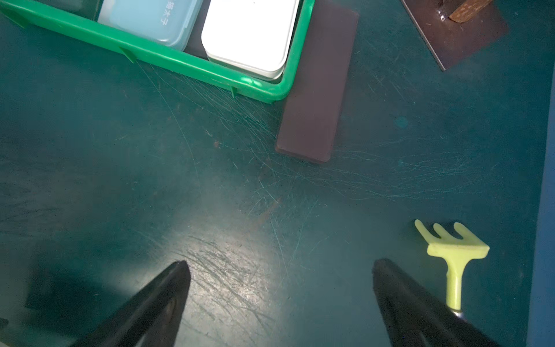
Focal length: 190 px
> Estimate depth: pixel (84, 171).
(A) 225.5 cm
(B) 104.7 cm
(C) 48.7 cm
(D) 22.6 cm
(D) 22.6 cm
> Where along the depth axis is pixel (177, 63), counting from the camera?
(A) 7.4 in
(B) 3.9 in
(A) 7.4 in
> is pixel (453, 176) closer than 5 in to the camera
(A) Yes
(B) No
(B) No
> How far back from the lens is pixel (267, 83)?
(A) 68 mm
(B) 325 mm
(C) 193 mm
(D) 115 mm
(C) 193 mm
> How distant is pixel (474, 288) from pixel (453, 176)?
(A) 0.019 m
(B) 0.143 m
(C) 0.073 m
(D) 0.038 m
(B) 0.143 m
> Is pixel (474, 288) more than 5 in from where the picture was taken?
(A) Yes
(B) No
(A) Yes
